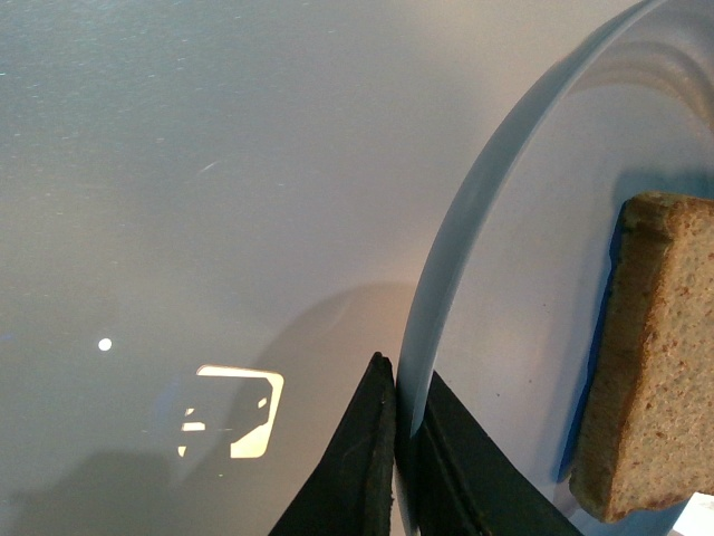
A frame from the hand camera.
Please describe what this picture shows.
A dark two-fingered gripper is positioned at the rim of a pale, curved dish containing a brown slice of bread, beside a smooth grey surface with bright reflections.
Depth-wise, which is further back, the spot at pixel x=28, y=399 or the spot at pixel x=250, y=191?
In terms of distance to the camera, between the spot at pixel x=28, y=399 and the spot at pixel x=250, y=191 the larger belongs to the spot at pixel x=250, y=191.
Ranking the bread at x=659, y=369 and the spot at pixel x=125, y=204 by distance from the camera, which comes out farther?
Of the bread at x=659, y=369 and the spot at pixel x=125, y=204, the more remote from the camera is the spot at pixel x=125, y=204.
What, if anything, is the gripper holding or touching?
The gripper appears to be grasping the rim of the pale dish.
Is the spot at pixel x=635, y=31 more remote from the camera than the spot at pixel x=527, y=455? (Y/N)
N.
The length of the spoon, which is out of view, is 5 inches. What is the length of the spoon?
The spoon is 5 inches long.
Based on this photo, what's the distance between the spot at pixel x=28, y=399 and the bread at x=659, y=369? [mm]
The bread at x=659, y=369 lies at a distance from the spot at pixel x=28, y=399 of about 246 millimetres.
